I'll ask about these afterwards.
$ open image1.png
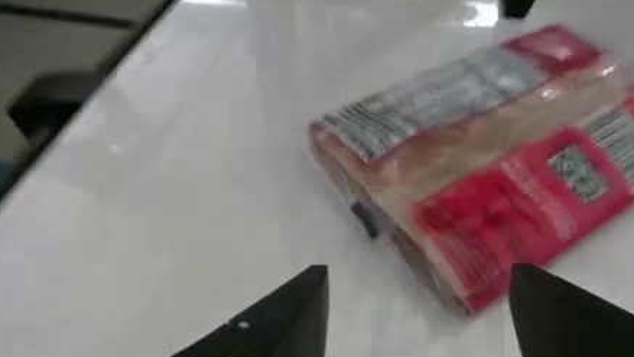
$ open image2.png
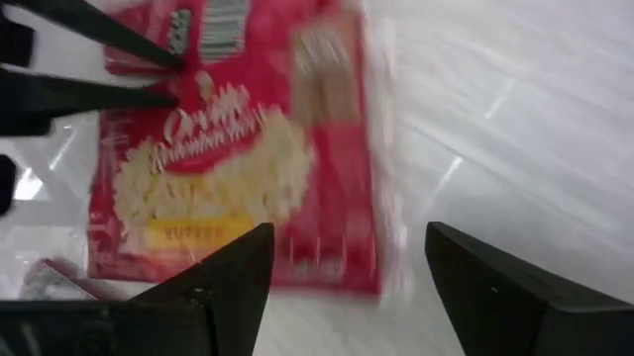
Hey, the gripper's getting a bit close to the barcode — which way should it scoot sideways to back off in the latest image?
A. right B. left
A
